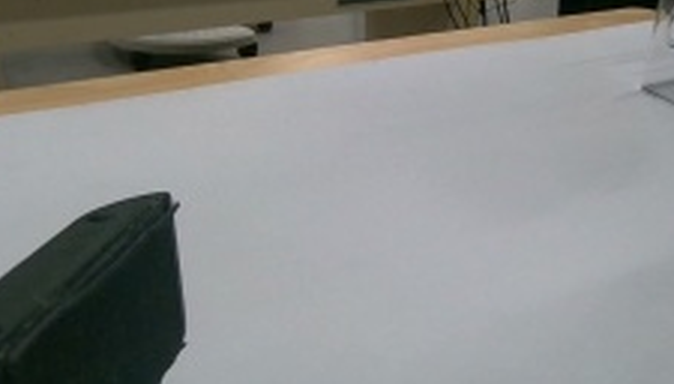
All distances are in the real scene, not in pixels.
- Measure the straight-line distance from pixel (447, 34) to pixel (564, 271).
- 13 inches.
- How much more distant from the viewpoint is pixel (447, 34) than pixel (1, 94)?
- 3 inches.
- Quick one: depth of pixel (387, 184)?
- 13 inches.
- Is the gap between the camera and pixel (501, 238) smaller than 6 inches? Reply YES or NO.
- NO.
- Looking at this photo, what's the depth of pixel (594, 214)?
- 12 inches.
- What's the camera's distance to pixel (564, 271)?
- 11 inches.
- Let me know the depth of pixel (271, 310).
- 10 inches.
